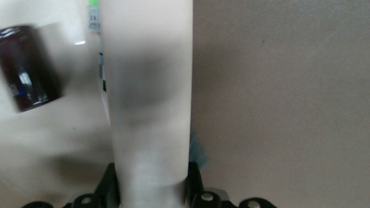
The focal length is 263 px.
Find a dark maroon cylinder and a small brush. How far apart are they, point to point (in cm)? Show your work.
Dark maroon cylinder: at (24, 69), depth ≈ 17.1 cm
Small brush: at (148, 80), depth ≈ 11.7 cm
Difference in the image plane ≈ 8.7 cm
Depth difference = 17.1 − 11.7 = 5.4 cm
Distance = √(difference in the image plane² + depth difference²) = √(8.7² + 5.4²) = 10.2 cm
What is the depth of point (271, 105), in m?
0.166
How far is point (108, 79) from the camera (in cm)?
12.6
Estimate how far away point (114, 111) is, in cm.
12.8
